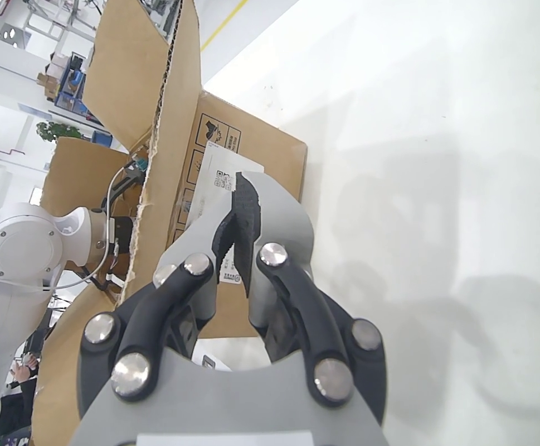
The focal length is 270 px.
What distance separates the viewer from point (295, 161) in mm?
310

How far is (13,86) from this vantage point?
421.7 cm

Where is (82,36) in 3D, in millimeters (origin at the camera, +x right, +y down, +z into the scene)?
(-3403, -3368, 4067)

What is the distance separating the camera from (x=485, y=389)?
0.177m

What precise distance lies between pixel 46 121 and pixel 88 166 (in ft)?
22.479

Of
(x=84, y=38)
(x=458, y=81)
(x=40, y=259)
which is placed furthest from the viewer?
(x=84, y=38)

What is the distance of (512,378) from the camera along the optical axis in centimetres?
16.8

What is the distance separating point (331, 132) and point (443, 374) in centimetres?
24.4

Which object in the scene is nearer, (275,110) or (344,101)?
(344,101)

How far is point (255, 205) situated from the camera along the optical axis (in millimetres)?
104

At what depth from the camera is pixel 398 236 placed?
0.237 metres

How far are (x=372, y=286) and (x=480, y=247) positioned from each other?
0.283 feet

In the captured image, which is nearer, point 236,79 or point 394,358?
point 394,358

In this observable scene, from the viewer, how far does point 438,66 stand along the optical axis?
0.232 m

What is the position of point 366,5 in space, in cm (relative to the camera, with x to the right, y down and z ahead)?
(12.1, -26.4, 30.4)

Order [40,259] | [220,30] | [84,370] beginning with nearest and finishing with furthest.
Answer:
[84,370], [40,259], [220,30]

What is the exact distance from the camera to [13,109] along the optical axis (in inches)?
180.85

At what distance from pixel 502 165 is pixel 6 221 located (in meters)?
0.448

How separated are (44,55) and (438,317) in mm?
7124

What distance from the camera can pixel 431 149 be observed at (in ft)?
0.746

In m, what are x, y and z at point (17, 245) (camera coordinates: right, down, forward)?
(-0.271, 0.027, 0.255)

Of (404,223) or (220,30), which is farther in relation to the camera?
(220,30)

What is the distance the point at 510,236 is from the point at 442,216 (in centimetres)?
4.4
